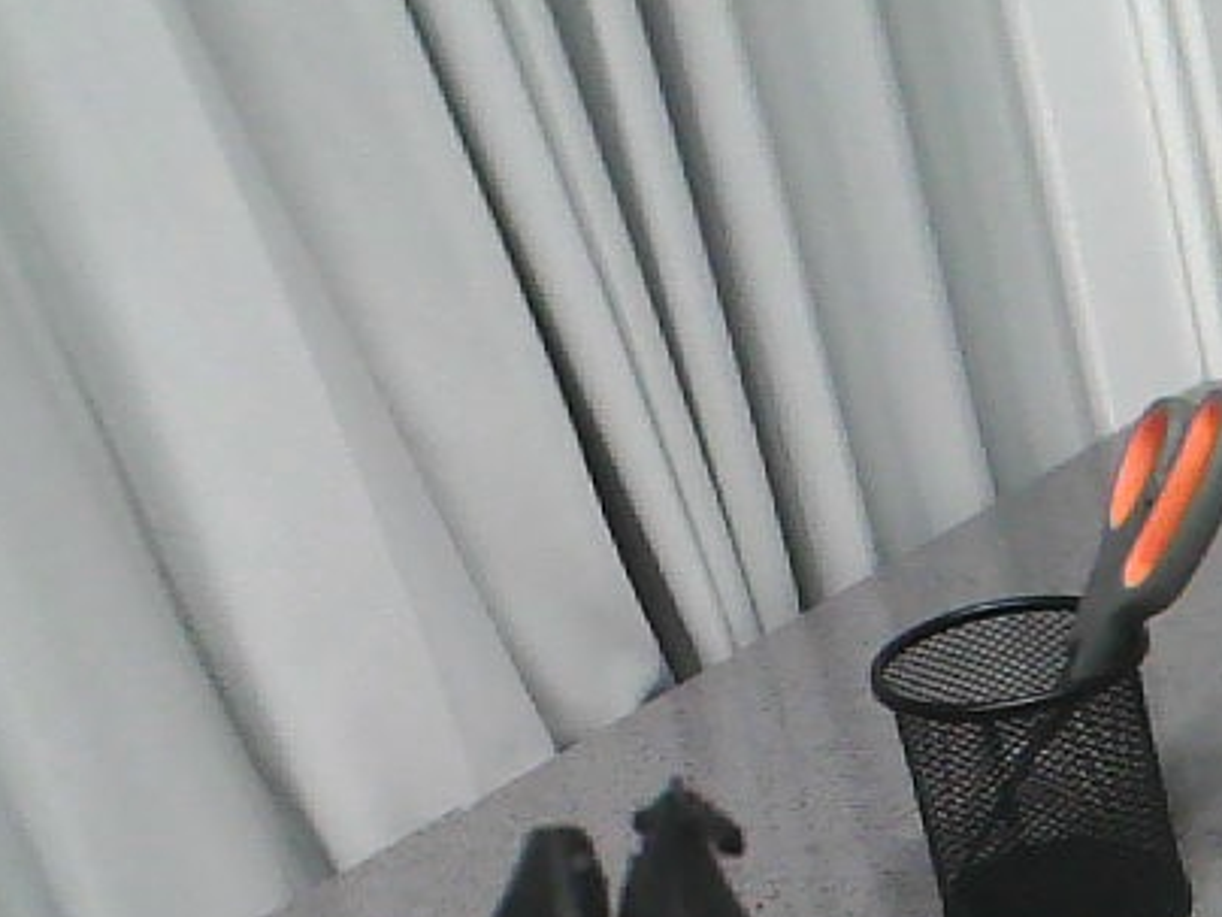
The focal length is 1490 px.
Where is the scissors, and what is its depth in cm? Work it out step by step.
Pixel: (1187, 455)
Edges: (1097, 677), (1211, 390)
Apparent size = sqrt((1211 - 1097)^2 + (677 - 390)^2) = 309 px
Physical size ≈ 10.0 cm
Distance = focal length * physical size / apparent size = 1490 * 10.0 / 309 = 48.2 cm
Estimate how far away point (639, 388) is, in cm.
79.5
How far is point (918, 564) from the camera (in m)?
0.889
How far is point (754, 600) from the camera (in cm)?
87.4
